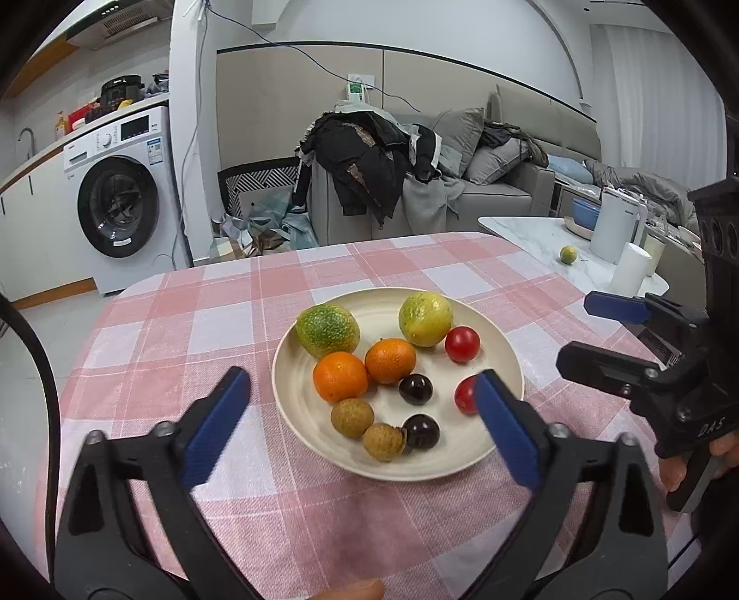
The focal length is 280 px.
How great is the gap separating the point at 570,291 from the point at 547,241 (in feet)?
1.545

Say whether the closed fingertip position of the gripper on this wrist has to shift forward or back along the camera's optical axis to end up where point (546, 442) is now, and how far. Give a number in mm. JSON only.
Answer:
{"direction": "back", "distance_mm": 74}

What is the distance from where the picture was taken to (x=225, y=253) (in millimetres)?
998

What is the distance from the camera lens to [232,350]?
0.234 meters

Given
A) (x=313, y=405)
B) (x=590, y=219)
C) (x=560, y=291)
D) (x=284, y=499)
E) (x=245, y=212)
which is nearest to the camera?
(x=284, y=499)

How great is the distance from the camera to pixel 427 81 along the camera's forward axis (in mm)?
1311

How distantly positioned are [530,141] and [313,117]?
3.730ft

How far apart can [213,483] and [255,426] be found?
0.174 ft

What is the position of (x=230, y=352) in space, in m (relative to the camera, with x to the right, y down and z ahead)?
(-0.118, 0.054, 0.231)

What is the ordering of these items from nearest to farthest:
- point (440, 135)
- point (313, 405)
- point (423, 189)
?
point (313, 405) → point (423, 189) → point (440, 135)

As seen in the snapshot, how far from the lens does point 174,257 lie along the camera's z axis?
96.0cm

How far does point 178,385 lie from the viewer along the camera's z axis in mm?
193

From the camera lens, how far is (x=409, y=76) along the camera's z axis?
1278 mm

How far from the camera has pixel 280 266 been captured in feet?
1.206

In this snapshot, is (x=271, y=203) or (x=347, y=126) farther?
(x=271, y=203)

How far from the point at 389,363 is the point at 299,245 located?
1.125 meters

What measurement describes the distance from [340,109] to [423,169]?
1.338 feet

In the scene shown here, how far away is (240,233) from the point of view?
1.088 meters

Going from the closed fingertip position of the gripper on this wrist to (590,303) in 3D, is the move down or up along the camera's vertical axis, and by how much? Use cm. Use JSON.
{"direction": "up", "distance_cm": 2.6}

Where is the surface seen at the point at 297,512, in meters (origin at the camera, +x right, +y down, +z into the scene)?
(-0.037, 0.126, 0.124)

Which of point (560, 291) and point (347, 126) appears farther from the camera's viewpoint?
point (347, 126)

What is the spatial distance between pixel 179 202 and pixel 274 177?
60.0cm

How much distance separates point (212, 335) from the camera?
0.815 feet

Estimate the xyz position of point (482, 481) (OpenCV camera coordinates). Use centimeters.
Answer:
(7.6, 12.0, 13.9)

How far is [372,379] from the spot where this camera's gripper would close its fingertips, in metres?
0.083

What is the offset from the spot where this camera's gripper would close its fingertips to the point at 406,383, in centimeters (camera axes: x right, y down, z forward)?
(3.1, 2.9, 6.1)

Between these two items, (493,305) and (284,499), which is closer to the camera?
(284,499)
